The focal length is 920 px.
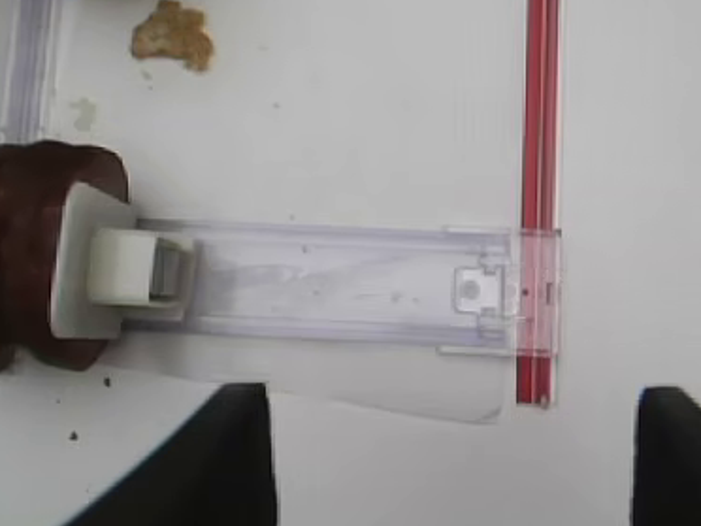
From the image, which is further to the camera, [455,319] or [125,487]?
[455,319]

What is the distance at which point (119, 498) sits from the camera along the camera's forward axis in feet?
0.304

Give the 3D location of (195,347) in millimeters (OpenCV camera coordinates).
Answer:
(-47, 26, 291)

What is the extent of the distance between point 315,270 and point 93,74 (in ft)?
0.314

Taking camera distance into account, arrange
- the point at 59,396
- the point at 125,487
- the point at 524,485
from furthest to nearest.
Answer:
the point at 59,396 → the point at 524,485 → the point at 125,487

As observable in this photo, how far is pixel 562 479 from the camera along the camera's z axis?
272 mm

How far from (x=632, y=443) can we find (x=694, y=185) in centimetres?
8.1

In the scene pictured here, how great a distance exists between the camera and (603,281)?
0.275 m

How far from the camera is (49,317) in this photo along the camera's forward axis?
23.6cm

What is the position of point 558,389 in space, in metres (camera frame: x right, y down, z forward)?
(0.063, 0.038, 0.275)

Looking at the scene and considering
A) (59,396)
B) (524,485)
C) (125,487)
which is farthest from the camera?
(59,396)

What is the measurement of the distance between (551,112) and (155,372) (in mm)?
146

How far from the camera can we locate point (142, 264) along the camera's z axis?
24.9 cm

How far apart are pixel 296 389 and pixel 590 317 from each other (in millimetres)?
92

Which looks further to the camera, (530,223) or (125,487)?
(530,223)

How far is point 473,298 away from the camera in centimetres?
28.0

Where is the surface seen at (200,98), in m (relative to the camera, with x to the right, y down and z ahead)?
(-0.047, -0.052, 0.297)

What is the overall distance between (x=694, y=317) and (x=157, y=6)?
0.642ft

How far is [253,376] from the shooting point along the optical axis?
28.8 centimetres

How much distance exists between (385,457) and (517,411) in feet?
0.137

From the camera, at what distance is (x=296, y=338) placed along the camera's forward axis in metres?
0.287

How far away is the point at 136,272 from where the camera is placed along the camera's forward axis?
0.249m
